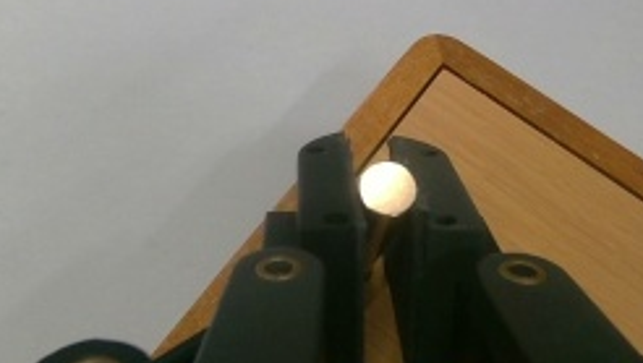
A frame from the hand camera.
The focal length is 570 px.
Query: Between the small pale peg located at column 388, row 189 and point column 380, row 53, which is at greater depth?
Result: point column 380, row 53
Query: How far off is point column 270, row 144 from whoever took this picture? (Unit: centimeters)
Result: 17.7 cm
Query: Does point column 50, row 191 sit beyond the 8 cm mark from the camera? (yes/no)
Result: yes
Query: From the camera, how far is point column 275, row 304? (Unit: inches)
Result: 2.7 in
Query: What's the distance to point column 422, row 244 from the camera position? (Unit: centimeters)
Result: 8.6 cm
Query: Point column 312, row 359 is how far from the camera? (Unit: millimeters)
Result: 60 mm
